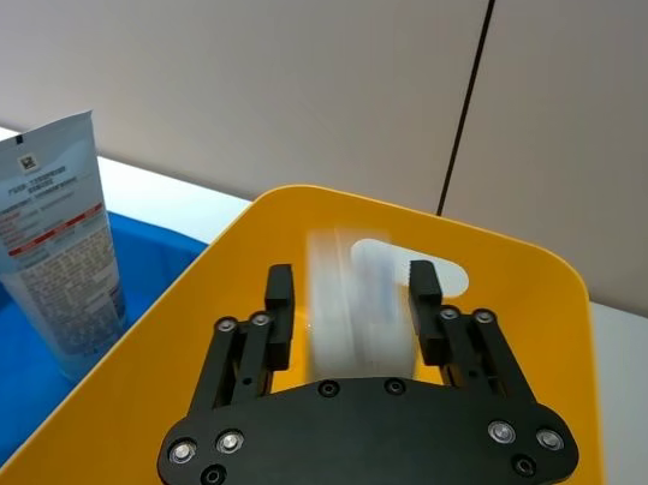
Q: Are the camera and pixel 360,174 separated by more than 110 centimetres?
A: no
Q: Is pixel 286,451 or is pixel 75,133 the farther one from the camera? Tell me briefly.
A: pixel 75,133
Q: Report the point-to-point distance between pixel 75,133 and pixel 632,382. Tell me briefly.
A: Close to 37.9 centimetres.
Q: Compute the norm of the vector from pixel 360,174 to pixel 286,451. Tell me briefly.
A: Roughly 34.8 centimetres in a straight line.
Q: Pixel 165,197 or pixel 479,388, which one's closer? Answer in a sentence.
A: Pixel 479,388 is in front.
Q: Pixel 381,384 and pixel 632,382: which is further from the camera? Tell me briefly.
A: pixel 632,382
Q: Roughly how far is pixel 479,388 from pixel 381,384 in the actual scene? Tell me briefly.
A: Estimated: 3.0 centimetres.
